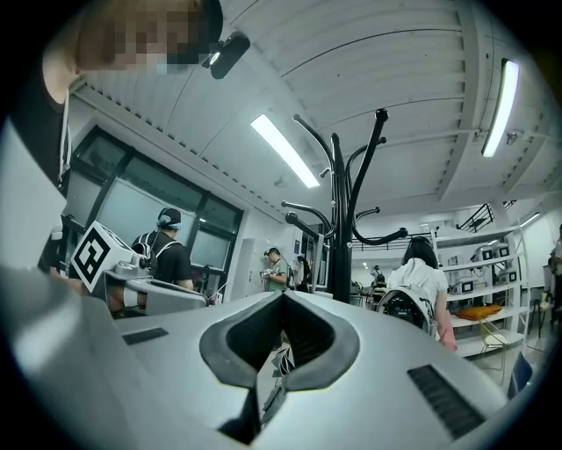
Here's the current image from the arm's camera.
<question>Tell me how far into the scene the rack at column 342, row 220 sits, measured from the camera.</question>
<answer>0.27 metres</answer>
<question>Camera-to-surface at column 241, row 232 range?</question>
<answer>2.89 metres</answer>
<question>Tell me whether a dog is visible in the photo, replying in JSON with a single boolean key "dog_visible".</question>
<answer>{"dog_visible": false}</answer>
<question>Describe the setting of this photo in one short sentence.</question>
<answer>It is a bright indoor workspace with several people, windows and a white ceiling with strip lights.</answer>
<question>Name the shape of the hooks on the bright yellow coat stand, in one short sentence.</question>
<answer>The coat stand is black rather than yellow, and its hooks are curved.</answer>
